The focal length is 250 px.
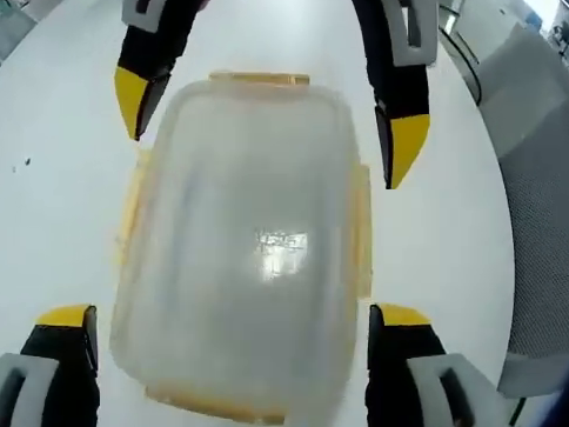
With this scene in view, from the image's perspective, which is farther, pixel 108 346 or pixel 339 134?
pixel 339 134

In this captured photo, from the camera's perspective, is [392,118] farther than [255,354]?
No

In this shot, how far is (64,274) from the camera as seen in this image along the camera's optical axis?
0.500 ft

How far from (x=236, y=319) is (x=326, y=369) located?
0.073 metres

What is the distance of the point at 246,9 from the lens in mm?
275

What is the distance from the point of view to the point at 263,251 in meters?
0.171

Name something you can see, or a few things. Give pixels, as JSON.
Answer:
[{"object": "white round table", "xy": [5, 225]}, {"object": "clear plastic food container", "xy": [247, 254]}, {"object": "grey chair", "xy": [551, 200]}]

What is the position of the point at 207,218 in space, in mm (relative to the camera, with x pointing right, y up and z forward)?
(-56, -4, 176)

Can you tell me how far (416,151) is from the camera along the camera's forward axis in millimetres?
109

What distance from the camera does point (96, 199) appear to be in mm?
176

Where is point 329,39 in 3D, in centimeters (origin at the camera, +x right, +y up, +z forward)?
(6.6, 21.4, 25.4)

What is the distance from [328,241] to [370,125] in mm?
117

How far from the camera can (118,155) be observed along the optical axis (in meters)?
0.191

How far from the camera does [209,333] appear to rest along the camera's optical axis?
15.1 centimetres

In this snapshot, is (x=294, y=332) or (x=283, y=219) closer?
(x=294, y=332)

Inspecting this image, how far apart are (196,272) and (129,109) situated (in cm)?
11.5

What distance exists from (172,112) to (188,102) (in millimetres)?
19

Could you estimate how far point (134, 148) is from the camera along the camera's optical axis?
0.635ft
